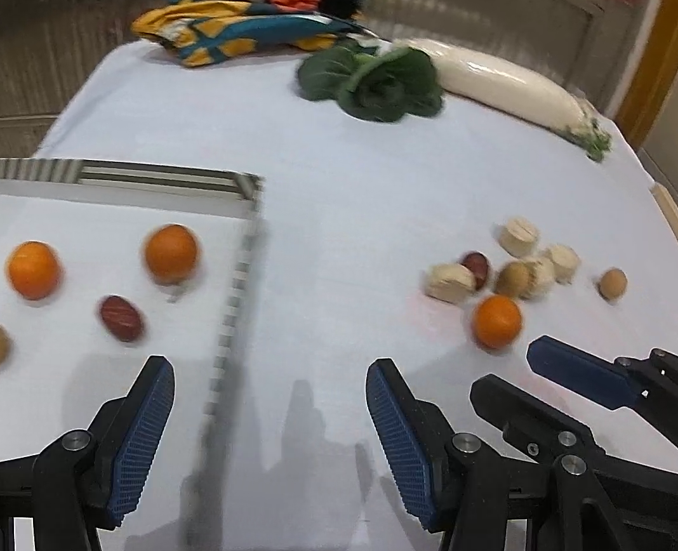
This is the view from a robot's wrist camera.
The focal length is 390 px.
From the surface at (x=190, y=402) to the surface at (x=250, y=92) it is 32 cm.
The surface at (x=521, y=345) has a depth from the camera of 23 cm.
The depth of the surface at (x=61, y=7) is 46 cm.
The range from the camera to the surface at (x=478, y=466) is 7 cm.
